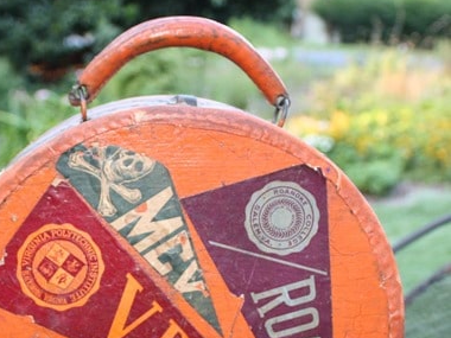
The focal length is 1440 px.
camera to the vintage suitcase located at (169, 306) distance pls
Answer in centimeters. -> 95.9 centimeters
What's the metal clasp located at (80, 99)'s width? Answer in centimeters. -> 1.3 centimeters
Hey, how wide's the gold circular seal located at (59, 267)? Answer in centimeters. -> 5.7 centimeters
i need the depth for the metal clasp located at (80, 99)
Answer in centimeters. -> 98.4 centimeters
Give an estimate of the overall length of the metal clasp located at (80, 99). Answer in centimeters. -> 2.6 centimeters
